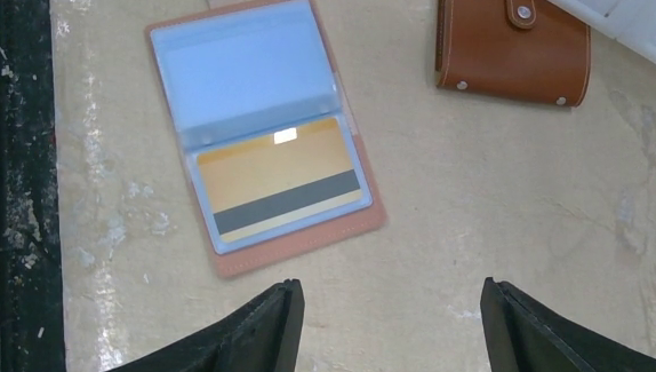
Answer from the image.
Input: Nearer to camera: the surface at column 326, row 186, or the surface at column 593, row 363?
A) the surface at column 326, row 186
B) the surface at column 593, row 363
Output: B) the surface at column 593, row 363
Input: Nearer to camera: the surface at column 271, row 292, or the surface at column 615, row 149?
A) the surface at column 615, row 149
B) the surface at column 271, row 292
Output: B) the surface at column 271, row 292
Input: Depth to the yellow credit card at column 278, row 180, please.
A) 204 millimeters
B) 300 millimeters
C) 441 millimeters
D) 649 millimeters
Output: B) 300 millimeters
